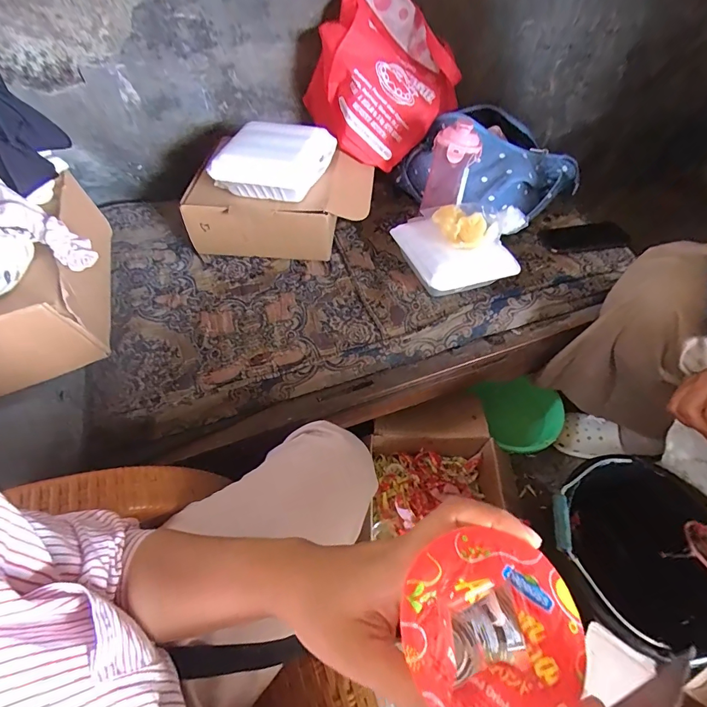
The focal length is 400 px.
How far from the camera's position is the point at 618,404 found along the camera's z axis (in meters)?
0.772

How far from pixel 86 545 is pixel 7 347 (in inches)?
9.75

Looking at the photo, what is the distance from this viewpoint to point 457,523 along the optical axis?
185mm

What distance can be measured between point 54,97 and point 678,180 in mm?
1783

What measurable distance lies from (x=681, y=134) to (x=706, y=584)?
52.43 inches

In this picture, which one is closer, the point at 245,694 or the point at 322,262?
the point at 245,694

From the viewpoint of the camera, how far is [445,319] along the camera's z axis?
0.680 meters

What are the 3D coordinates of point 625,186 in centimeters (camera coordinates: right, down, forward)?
(93.3, -57.3, 136.4)

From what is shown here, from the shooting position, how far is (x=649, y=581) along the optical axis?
26.40 inches

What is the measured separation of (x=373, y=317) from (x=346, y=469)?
307 millimetres

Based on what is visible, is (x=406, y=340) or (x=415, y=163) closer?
(x=406, y=340)

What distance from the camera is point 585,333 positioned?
2.317 ft

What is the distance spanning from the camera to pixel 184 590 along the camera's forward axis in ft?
0.822

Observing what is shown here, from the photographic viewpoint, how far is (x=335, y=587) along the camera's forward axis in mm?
195

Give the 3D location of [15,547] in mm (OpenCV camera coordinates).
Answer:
(-180, 103, 212)

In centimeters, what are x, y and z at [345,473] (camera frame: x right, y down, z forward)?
(-0.9, 13.2, 43.9)

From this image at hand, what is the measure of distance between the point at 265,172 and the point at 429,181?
1.018 ft

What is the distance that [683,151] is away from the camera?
1301 mm

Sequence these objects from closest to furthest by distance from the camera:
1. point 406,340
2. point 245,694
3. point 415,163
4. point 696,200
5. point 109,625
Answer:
point 109,625, point 245,694, point 406,340, point 415,163, point 696,200

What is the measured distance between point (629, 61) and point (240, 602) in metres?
1.454

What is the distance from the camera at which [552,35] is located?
0.902 meters

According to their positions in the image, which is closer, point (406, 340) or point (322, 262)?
point (406, 340)

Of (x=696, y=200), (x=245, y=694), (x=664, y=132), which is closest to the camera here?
(x=245, y=694)
